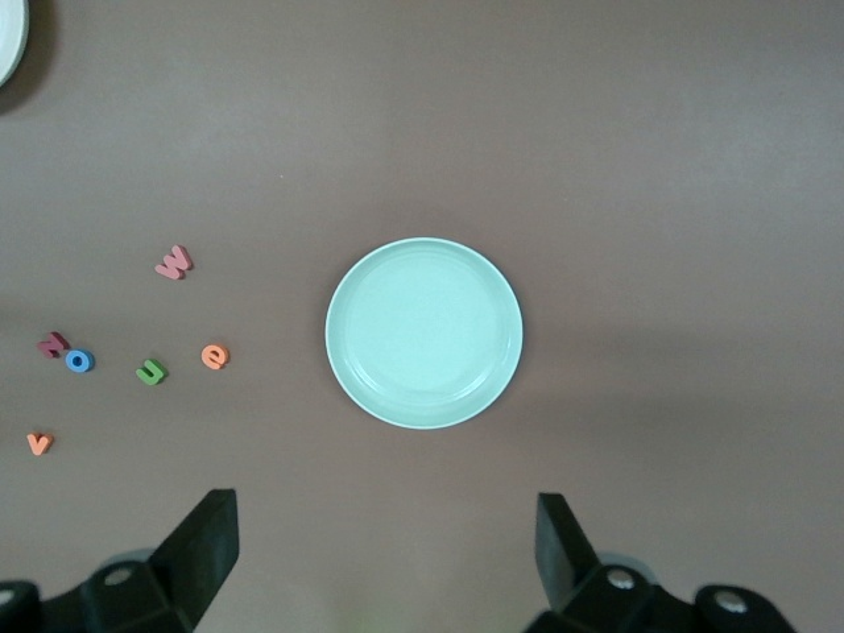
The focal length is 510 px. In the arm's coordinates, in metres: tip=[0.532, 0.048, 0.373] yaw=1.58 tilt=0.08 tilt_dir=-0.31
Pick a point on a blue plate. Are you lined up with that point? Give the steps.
Blue plate: pixel (423, 323)
Spot straight below the gripper: (419, 309)
Error right in the image ≈ 0.005 m
Error up in the image ≈ -0.015 m
Image right, in the arm's axes = (cos(yaw), sin(yaw)) = (cos(1.58), sin(1.58)) = (-0.009, 1.000)
Image up, in the arm's axes = (-sin(yaw), cos(yaw)) = (-1.000, -0.009)
Move = error right · image right + error up · image up = 0.005 · (-0.009, 1.000) + (-0.015) · (-1.000, -0.009) = (0.015, 0.005) m
Target = tip + move = (0.532, 0.048) + (0.015, 0.005) = (0.547, 0.053) m
Length of the move = √(0.015² + 0.005²) = 0.016 m
Lined up (within 0.02 m)? 0.016 < 0.02, so yes
